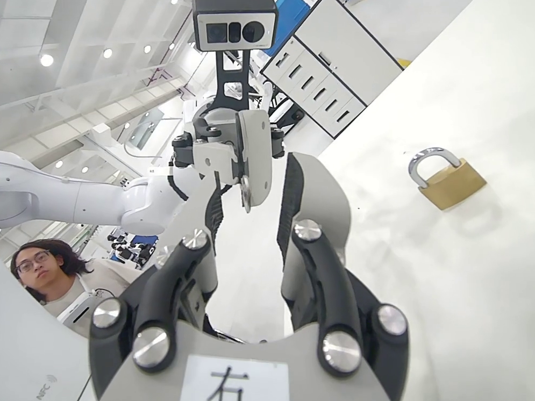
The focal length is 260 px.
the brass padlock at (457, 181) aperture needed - 2.3 in
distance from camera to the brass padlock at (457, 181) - 8.6 in
